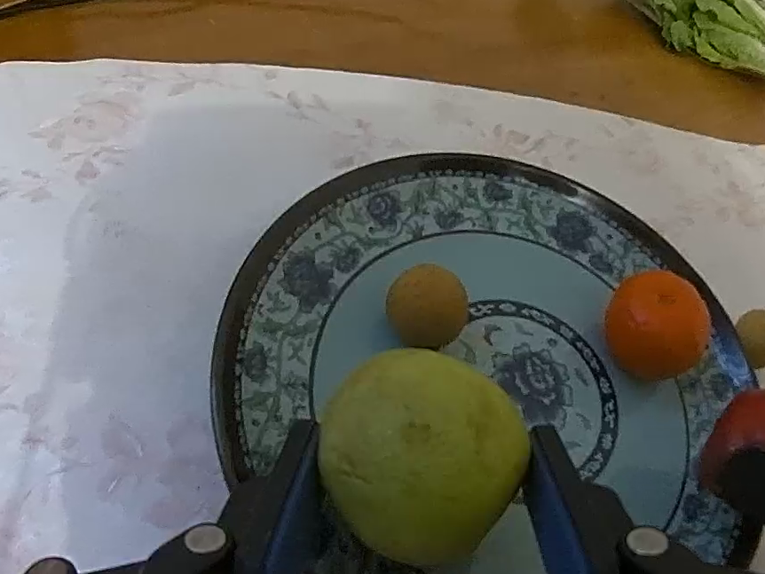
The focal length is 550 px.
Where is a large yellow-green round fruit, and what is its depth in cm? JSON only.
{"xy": [425, 448], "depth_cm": 9.5}
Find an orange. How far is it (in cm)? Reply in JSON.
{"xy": [657, 316], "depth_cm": 15.6}
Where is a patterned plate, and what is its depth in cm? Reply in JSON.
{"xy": [539, 252], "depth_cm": 19.3}
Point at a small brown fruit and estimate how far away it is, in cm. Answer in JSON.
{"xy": [425, 303], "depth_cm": 14.9}
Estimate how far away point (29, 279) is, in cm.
14.3
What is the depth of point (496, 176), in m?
0.196
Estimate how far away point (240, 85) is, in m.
0.228
